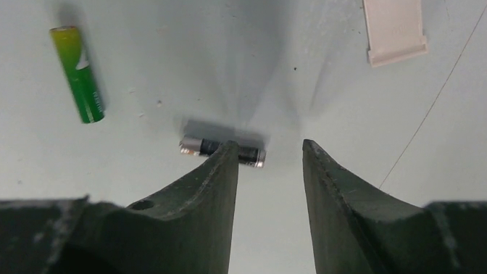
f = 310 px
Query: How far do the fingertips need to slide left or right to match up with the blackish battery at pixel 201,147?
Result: Left: 0.036 m.
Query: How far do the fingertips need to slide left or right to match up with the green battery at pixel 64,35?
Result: Left: 0.084 m.
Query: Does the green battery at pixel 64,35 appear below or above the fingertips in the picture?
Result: Above.
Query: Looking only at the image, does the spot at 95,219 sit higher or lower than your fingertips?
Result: Lower.
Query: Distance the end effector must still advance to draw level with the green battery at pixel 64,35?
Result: 0.022 m.
